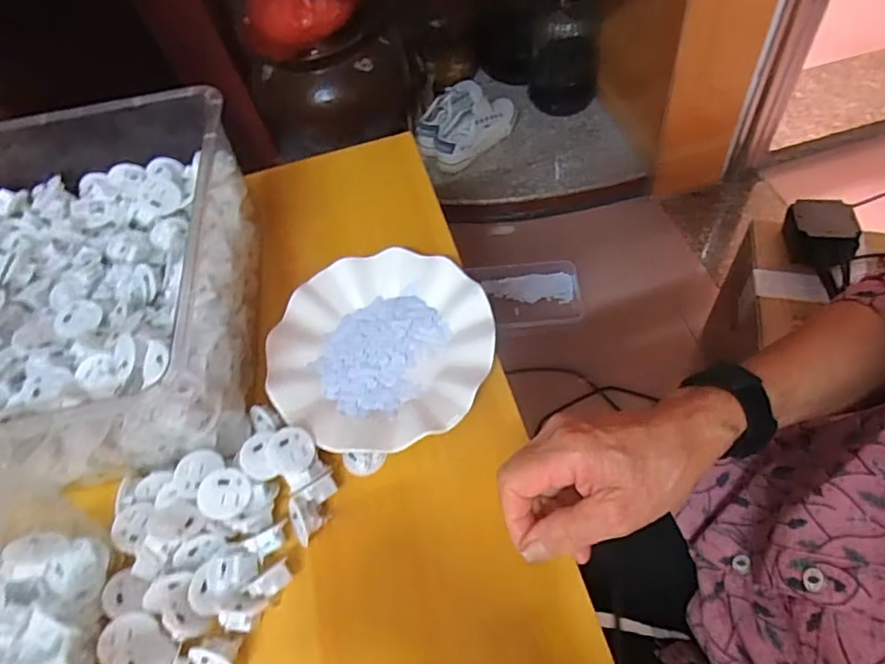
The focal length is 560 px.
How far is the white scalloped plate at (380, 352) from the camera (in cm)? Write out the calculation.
Opposite edges: (265, 352), (495, 352)
Actual size ≈ 19.3 cm
Apparent size = 495 - 265 = 230 px
Distance = focal length · actual size / apparent size = 560 · 19.3 / 230 = 47.0 cm
